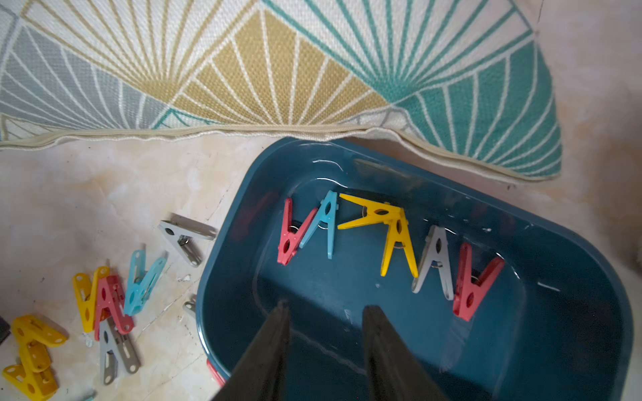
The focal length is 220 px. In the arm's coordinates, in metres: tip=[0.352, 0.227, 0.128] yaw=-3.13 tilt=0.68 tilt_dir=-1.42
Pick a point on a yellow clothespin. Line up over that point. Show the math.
Yellow clothespin: pixel (384, 213)
Spot straight below the gripper: (337, 284)
Offset right in the picture ≈ 0.043 m
Offset up in the picture ≈ 0.059 m
Picture right, in the arm's axes = (cos(yaw), sin(yaw)) = (cos(-3.13), sin(-3.13)) = (-1.000, -0.012)
Picture up, in the arm's axes = (-sin(yaw), cos(yaw)) = (0.012, -1.000)
Move = offset right × picture right + offset up × picture up = 0.043 × (-1.000, -0.012) + 0.059 × (0.012, -1.000) = (-0.042, -0.060) m
New position = tip + move = (0.352, 0.227) + (-0.042, -0.060) = (0.310, 0.167) m
Distance to move = √((-0.042)² + (-0.060)²) = 0.073 m
Already lined up (within 0.02 m)? 0.073 ≥ 0.02, so no
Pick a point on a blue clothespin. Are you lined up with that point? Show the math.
Blue clothespin: pixel (326, 213)
Spot straight below the gripper: (337, 284)
Offset right in the picture ≈ -0.009 m
Offset up in the picture ≈ 0.059 m
Picture right, in the arm's axes = (cos(yaw), sin(yaw)) = (cos(-3.13), sin(-3.13)) = (-1.000, -0.012)
Picture up, in the arm's axes = (-sin(yaw), cos(yaw)) = (0.012, -1.000)
Move = offset right × picture right + offset up × picture up = -0.009 × (-1.000, -0.012) + 0.059 × (0.012, -1.000) = (0.010, -0.059) m
New position = tip + move = (0.352, 0.227) + (0.010, -0.059) = (0.362, 0.168) m
Distance to move = √(0.010² + (-0.059)²) = 0.060 m
Lined up (within 0.02 m)? 0.060 ≥ 0.02, so no
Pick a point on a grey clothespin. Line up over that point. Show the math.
Grey clothespin: pixel (117, 348)
Spot straight below the gripper: (337, 284)
Offset right in the picture ≈ -0.208 m
Offset up in the picture ≈ -0.060 m
Picture right, in the arm's axes = (cos(yaw), sin(yaw)) = (cos(-3.13), sin(-3.13)) = (-1.000, -0.012)
Picture up, in the arm's axes = (-sin(yaw), cos(yaw)) = (0.012, -1.000)
Move = offset right × picture right + offset up × picture up = -0.208 × (-1.000, -0.012) + (-0.060) × (0.012, -1.000) = (0.207, 0.062) m
New position = tip + move = (0.352, 0.227) + (0.207, 0.062) = (0.559, 0.289) m
Distance to move = √(0.207² + 0.062²) = 0.216 m
Already lined up (within 0.02 m)? 0.216 ≥ 0.02, so no
